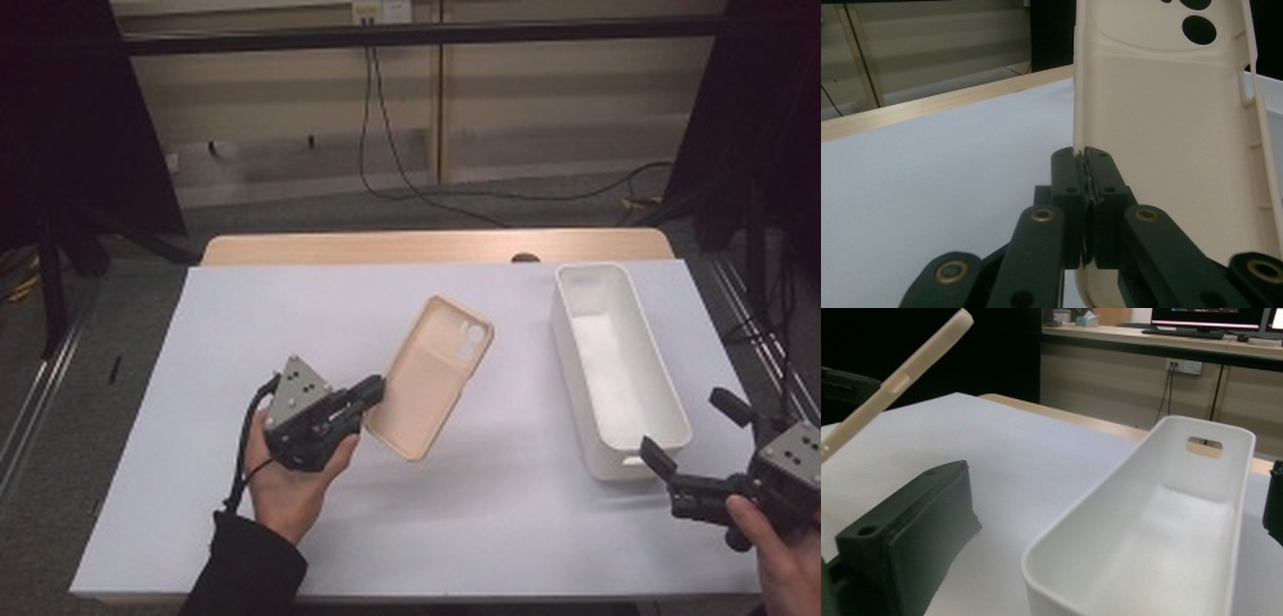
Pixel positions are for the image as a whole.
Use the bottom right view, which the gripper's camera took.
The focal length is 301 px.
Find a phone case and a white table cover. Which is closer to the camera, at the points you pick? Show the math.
Phone case: pixel (887, 388), depth ~ 21.5 cm
White table cover: pixel (1006, 471), depth ~ 40.9 cm
Compare the depths: 21.5 < 40.9
Closer: phone case
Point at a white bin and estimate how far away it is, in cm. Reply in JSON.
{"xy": [1157, 526], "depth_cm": 31.8}
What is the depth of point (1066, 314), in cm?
206.2
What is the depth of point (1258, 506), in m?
0.361
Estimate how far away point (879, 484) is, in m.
0.374
